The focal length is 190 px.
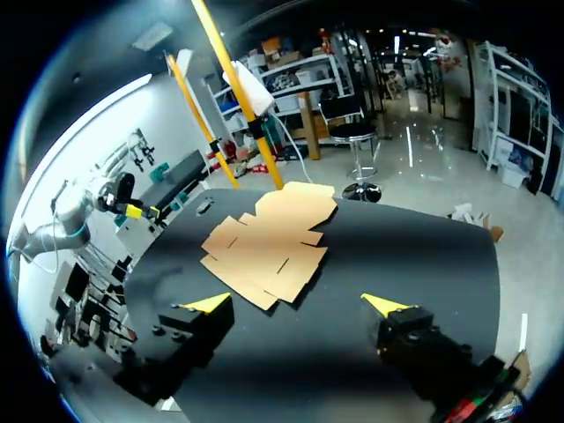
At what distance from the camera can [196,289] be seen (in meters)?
0.425

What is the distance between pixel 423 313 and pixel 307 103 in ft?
8.335

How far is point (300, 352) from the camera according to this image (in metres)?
0.263

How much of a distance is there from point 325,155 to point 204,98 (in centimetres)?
252.3

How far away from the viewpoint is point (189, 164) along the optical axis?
1.277 m

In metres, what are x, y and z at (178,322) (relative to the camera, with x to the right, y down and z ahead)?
(-0.051, 0.042, 0.061)

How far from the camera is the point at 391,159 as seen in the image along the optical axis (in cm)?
196.8

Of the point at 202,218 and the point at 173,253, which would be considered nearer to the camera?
the point at 173,253

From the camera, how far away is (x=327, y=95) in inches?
80.95

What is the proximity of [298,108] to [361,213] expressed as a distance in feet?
8.099

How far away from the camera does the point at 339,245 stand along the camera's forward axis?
40.1 centimetres

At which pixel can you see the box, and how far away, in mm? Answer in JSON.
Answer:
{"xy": [269, 239], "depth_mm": 475}

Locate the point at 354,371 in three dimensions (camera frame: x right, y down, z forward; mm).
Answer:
(94, 228, 213)

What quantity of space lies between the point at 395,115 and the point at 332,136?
11.577ft

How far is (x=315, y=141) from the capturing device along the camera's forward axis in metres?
2.287

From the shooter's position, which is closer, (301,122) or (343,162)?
(343,162)

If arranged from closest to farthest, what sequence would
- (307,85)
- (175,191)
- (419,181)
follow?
(175,191) < (419,181) < (307,85)

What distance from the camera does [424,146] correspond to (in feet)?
6.567
